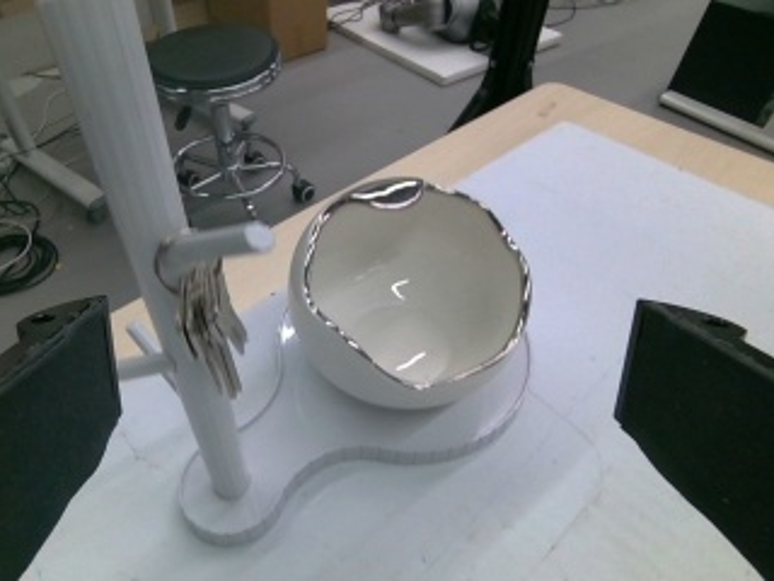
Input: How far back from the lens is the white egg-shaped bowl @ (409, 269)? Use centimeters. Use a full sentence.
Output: Seen from the camera, the white egg-shaped bowl @ (409, 269) lies at a depth of 34.6 cm.
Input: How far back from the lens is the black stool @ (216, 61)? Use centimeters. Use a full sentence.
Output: Seen from the camera, the black stool @ (216, 61) lies at a depth of 113.5 cm.
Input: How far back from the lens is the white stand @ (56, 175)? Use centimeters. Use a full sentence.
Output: Seen from the camera, the white stand @ (56, 175) lies at a depth of 152.5 cm.
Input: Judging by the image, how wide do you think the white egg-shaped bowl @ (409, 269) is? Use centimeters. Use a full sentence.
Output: Edge to edge, the white egg-shaped bowl @ (409, 269) spans 13.1 cm.
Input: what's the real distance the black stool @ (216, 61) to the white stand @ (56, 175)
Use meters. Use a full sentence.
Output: The actual distance between the black stool @ (216, 61) and the white stand @ (56, 175) is close to 0.685 m.
